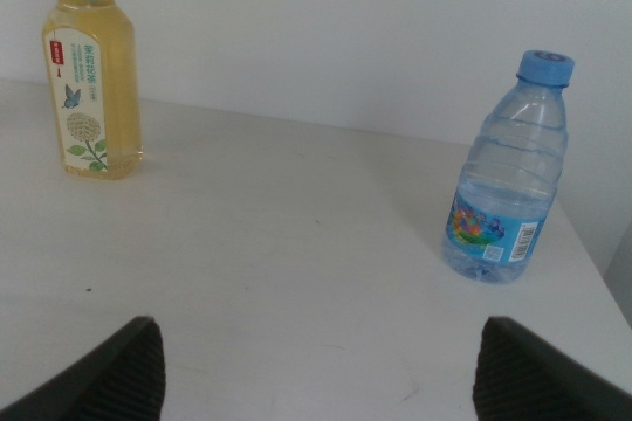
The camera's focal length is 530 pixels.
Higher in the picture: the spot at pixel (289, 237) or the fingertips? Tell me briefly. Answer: In the picture, the spot at pixel (289, 237) appears higher than the fingertips.
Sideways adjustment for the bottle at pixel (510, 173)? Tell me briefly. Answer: For the bottle at pixel (510, 173): 0.137 m to the right.
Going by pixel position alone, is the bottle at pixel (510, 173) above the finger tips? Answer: Yes.
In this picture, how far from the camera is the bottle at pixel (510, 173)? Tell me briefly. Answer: Roughly 0.358 m from the viewpoint.
